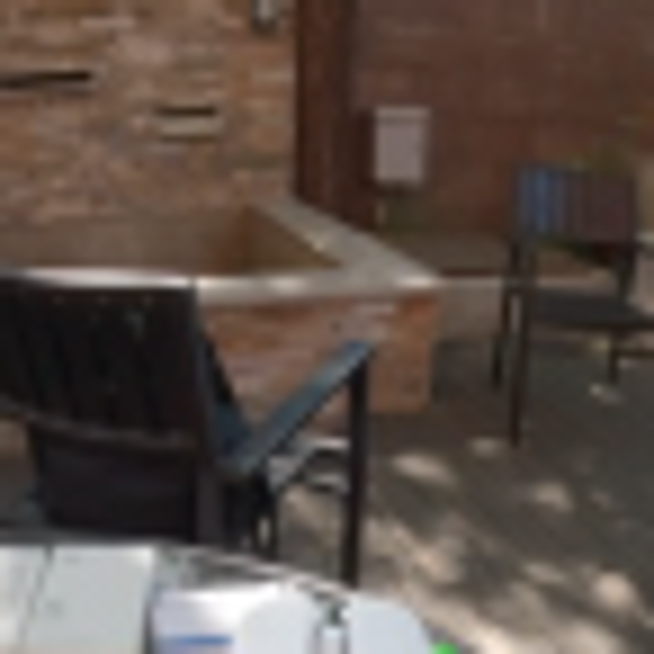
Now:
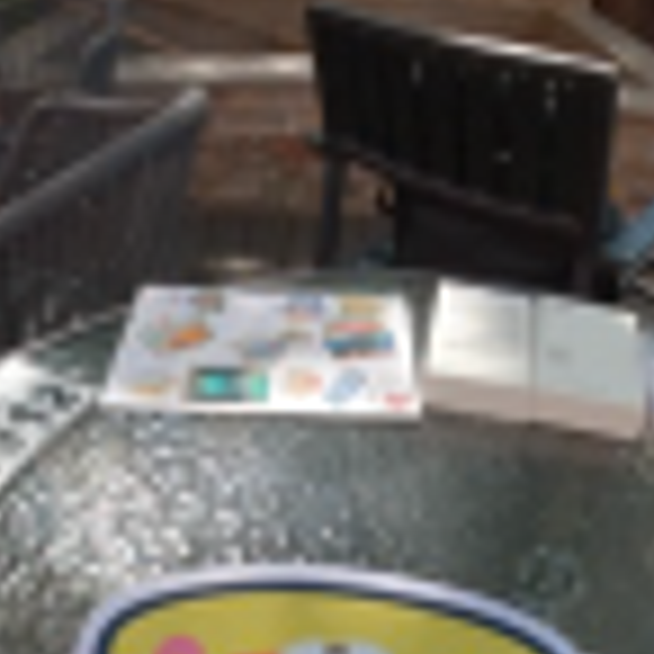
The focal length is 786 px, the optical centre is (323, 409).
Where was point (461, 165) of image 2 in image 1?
[75, 400]
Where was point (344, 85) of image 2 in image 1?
out of view
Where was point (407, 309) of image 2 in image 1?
out of view
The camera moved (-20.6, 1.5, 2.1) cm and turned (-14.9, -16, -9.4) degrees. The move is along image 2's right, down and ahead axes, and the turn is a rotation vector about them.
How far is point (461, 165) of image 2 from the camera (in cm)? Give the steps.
Same point in image 1: (75, 400)
Lens distortion: too large to triangulate
Depth by eye ≈ 103.4 cm
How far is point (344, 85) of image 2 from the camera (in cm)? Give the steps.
Same point in image 1: out of view, so can't triangulate
Depth by eye ≈ 107.9 cm
